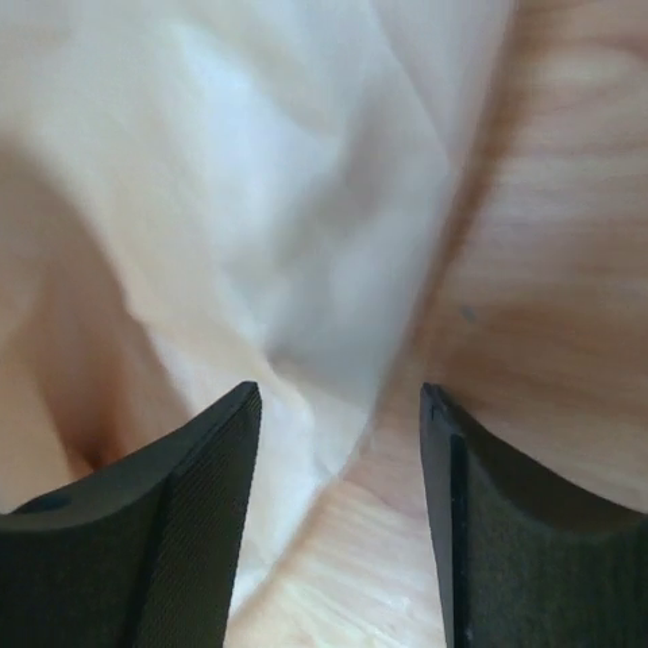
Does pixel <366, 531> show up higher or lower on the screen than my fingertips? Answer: In the image, pixel <366, 531> appears lower than the fingertips.
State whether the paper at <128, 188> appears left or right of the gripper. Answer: That's left.
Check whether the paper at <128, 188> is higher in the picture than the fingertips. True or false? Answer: True.
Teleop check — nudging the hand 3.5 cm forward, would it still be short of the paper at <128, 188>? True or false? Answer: true
